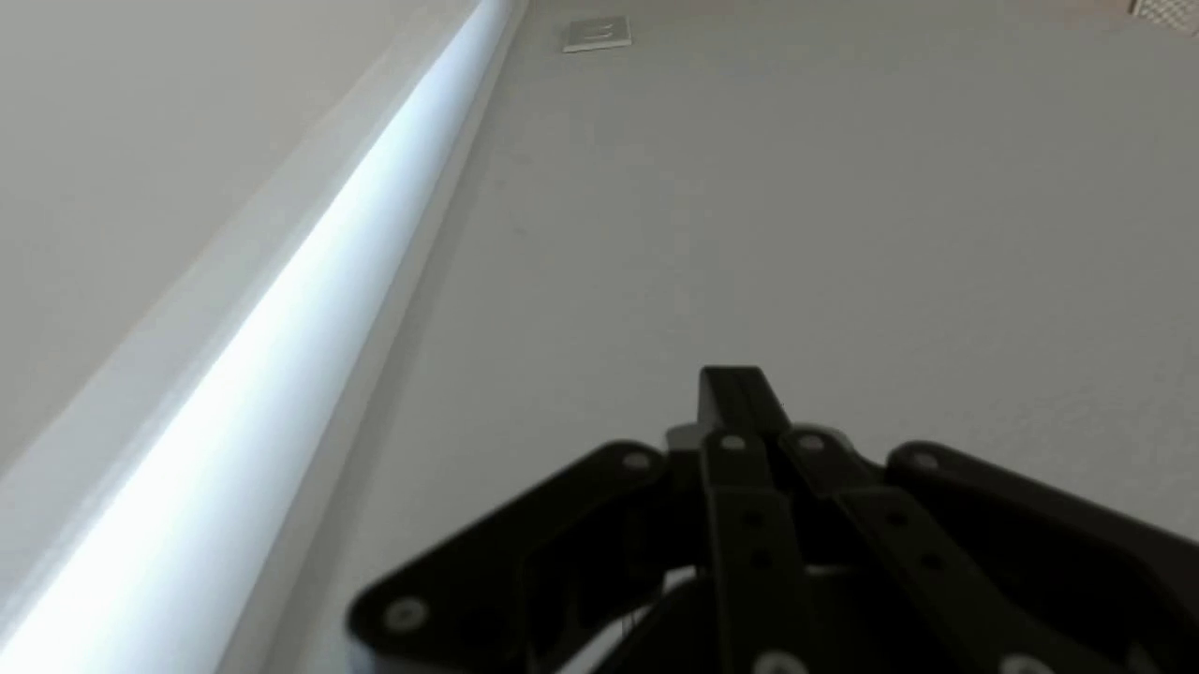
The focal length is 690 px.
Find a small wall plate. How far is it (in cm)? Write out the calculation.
Position in the image: (597, 33)
Opposite edges: (562, 38), (628, 30)
Size in pixels = √((628 - 562)² + (38 - 30)²) = 66 px
Physical size ≈ 7.3 cm
Depth = focal length × physical size / size in pixels = 690 × 7.3 / 66 = 76.3 cm
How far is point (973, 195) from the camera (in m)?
0.38
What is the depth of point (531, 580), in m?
0.09
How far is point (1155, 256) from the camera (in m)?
0.32
